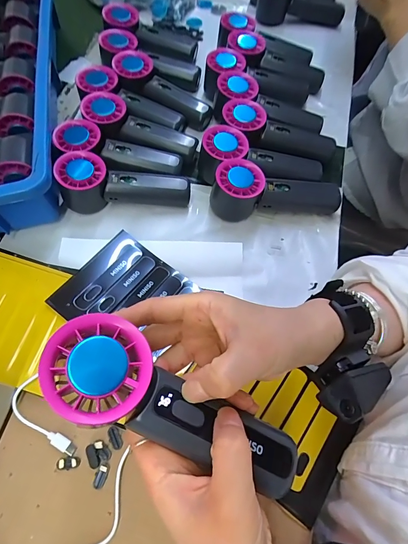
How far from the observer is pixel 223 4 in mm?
616

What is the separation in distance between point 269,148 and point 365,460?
13.62 inches

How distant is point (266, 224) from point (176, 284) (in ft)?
0.458

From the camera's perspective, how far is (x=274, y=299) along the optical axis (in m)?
0.374

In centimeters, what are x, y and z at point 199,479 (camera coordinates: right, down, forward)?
(-0.3, 11.1, 17.5)

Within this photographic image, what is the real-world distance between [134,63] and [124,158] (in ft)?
0.529

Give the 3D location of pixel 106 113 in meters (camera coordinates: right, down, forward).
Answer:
(-0.126, -0.204, 0.422)

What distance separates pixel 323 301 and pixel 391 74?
0.454m

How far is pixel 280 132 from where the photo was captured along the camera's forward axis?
0.439 m

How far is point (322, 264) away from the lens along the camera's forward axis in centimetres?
39.3

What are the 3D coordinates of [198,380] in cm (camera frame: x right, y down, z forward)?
(-0.3, 6.0, 18.2)

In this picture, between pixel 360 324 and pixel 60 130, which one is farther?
pixel 60 130

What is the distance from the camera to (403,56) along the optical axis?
19.14 inches

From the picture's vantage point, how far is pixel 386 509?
21.8 centimetres

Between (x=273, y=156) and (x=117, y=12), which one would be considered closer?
(x=273, y=156)

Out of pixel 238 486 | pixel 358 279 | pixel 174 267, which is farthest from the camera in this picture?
pixel 174 267

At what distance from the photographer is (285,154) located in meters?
0.417

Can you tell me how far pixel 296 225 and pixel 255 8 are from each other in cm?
47.8

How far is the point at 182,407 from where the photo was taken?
18.6 cm

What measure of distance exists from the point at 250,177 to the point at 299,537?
0.342 metres

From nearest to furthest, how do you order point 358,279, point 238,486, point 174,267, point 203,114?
point 238,486 < point 358,279 < point 174,267 < point 203,114

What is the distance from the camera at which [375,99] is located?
0.564m

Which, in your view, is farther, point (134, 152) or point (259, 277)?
point (134, 152)
